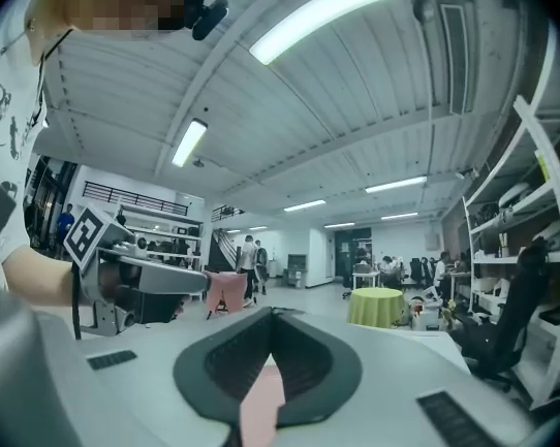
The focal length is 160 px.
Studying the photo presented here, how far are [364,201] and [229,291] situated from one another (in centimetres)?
459.6

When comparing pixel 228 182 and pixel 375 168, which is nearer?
pixel 375 168

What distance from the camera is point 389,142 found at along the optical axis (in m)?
2.127

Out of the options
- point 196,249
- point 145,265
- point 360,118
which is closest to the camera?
point 145,265

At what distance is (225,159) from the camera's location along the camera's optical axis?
113.21 inches

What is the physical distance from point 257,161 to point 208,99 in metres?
1.514

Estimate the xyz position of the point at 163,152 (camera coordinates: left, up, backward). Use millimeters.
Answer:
(1987, 1257, -2166)

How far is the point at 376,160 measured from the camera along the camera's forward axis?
2624 mm

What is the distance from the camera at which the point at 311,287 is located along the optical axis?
5775 mm

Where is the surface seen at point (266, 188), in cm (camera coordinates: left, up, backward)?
(36.8, 94.2, -409.7)

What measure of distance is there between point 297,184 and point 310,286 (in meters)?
3.850

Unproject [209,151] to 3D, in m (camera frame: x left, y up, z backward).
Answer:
(1.298, 1.357, -2.590)

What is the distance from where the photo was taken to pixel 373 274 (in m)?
3.525

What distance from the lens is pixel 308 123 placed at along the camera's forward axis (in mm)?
1987

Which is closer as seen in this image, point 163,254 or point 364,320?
point 364,320

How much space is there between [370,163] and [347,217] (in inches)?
130.67

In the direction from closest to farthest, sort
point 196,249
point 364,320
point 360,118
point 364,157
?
point 364,320 → point 360,118 → point 364,157 → point 196,249

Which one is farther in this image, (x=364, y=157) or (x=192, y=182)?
(x=192, y=182)

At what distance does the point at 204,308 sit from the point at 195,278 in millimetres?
3302

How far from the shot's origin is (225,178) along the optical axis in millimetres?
3608

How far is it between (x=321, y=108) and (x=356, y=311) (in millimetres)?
2465

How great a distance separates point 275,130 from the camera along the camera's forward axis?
2155mm

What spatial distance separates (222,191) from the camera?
4.381 m
